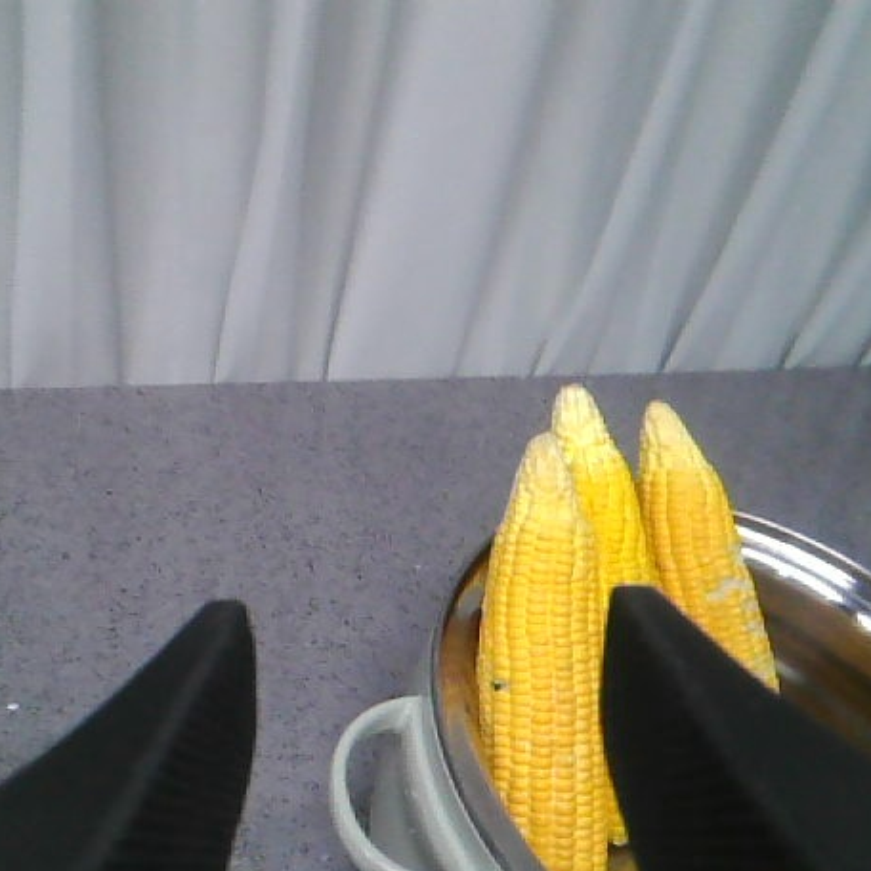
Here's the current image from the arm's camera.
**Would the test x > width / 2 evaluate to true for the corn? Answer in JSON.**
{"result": "yes"}

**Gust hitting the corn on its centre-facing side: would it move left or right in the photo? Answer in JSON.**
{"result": "right"}

